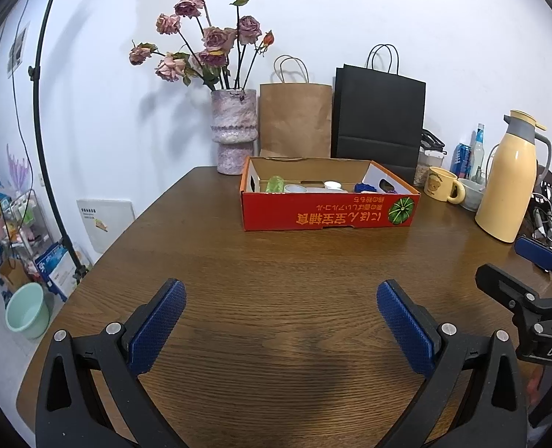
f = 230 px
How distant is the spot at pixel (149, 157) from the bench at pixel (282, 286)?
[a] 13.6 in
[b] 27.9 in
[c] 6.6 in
b
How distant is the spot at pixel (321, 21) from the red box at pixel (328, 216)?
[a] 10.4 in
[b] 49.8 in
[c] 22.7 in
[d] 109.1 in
c
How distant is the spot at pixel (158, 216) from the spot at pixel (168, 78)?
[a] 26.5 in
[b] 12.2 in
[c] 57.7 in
b
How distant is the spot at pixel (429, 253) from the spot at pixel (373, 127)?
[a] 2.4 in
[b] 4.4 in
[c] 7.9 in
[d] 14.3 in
d
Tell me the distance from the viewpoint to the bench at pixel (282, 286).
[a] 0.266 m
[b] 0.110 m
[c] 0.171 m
a
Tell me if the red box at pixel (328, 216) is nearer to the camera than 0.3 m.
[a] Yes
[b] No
b
